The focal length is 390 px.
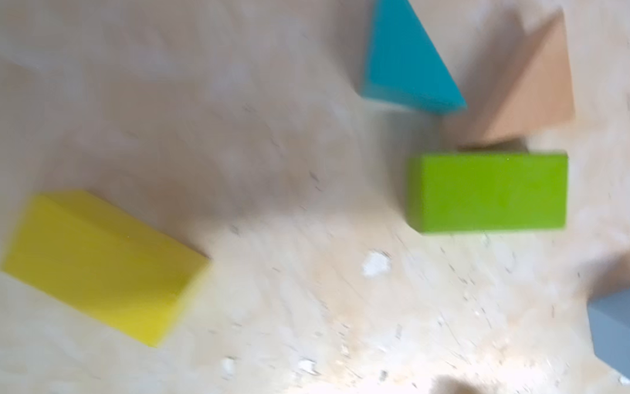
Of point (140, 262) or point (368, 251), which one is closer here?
point (140, 262)

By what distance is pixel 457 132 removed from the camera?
0.174 meters

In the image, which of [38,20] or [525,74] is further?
[38,20]

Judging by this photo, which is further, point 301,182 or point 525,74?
point 301,182

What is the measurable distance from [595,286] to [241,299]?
0.172m

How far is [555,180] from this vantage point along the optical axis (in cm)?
14.5

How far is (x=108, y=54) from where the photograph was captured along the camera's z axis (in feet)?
0.572

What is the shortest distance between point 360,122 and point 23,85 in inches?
5.26

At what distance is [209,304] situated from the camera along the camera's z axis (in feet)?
0.587

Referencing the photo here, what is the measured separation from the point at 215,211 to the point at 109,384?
0.283ft

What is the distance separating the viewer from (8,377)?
18.1cm

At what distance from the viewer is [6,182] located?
0.177 m

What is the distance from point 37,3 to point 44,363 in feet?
0.450

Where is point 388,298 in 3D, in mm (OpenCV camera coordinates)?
(35, 45, 178)

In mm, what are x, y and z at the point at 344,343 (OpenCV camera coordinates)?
(15, 64, 179)

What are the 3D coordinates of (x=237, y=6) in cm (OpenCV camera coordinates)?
(-3.0, -7.2, 17.3)

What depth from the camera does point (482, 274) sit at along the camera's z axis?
0.177m

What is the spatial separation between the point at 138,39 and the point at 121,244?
0.258 ft

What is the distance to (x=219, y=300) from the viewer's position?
0.179 metres

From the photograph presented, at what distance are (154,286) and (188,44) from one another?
0.092 m

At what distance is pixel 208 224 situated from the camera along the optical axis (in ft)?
0.581
